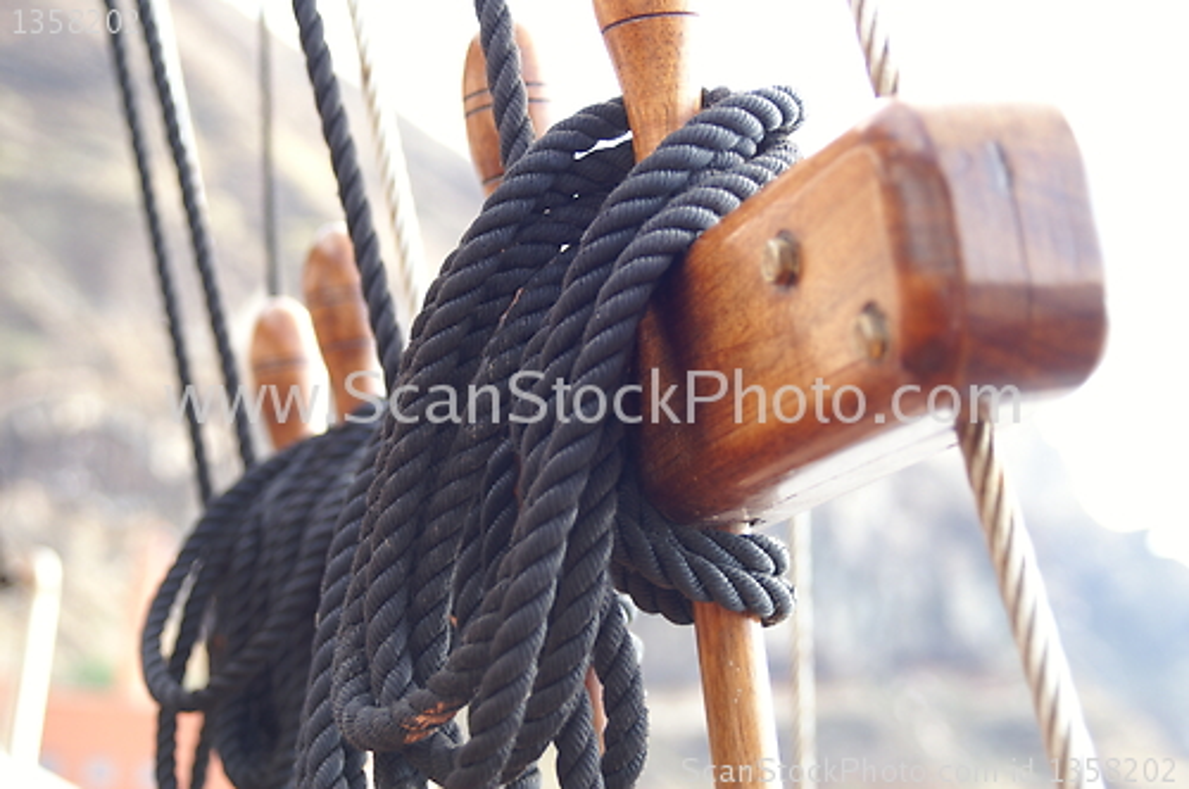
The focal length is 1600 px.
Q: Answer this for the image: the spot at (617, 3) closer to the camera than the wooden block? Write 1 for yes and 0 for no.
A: 0
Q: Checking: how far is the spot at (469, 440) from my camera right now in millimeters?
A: 722 millimetres.
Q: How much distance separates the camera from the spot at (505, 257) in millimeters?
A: 727 millimetres.
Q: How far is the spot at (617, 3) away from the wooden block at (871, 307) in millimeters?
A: 224 millimetres.
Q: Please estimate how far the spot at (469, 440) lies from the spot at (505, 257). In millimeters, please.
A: 85 millimetres.
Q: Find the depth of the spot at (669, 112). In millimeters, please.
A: 716 millimetres.
